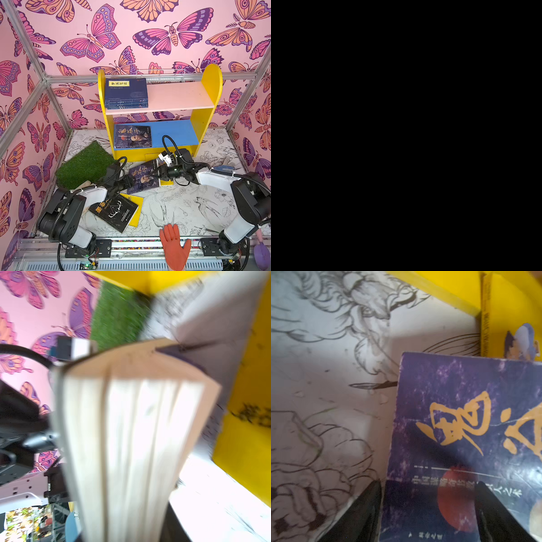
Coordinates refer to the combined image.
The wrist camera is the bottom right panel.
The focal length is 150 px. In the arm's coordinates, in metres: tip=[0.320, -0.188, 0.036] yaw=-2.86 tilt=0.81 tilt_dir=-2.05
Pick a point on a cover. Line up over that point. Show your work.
Cover: at (523, 423)
Spot straight below the gripper: (425, 491)
Error right in the picture ≈ 0.046 m
Error up in the picture ≈ 0.038 m
Picture right, in the arm's axes = (cos(yaw), sin(yaw)) = (cos(-2.86), sin(-2.86)) = (-0.961, -0.278)
Picture up, in the arm's axes = (-sin(yaw), cos(yaw)) = (0.278, -0.961)
Move = error right × picture right + error up × picture up = 0.046 × (-0.961, -0.278) + 0.038 × (0.278, -0.961) = (-0.034, -0.049) m
New position = tip + move = (0.320, -0.188) + (-0.034, -0.049) = (0.286, -0.237) m
Distance to move = √((-0.034)² + (-0.049)²) = 0.060 m
Lined up already (within 0.02 m)? 0.060 ≥ 0.02, so no
